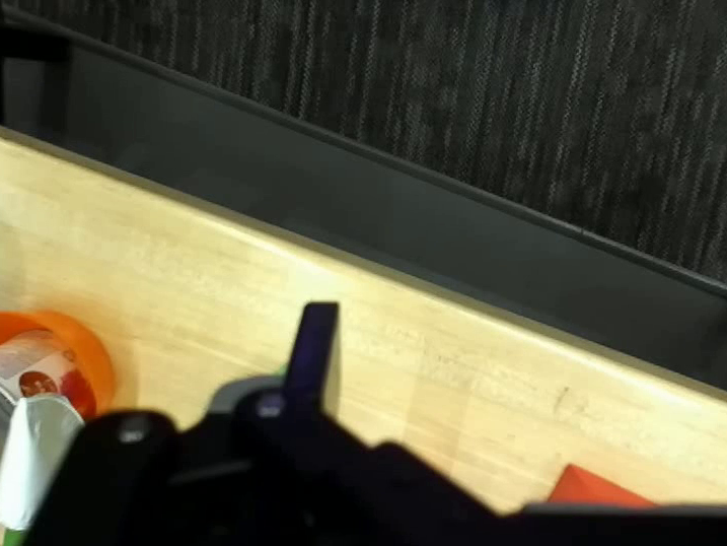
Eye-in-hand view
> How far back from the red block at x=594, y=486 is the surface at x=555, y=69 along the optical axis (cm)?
approximately 84.6 cm
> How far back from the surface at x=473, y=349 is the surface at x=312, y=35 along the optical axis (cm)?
approximately 92.3 cm
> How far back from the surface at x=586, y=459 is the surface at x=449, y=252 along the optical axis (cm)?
approximately 95.4 cm
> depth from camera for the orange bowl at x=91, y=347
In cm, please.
approximately 51.1 cm
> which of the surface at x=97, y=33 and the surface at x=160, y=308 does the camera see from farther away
the surface at x=97, y=33
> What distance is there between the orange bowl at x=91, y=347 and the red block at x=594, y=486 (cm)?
approximately 34.7 cm
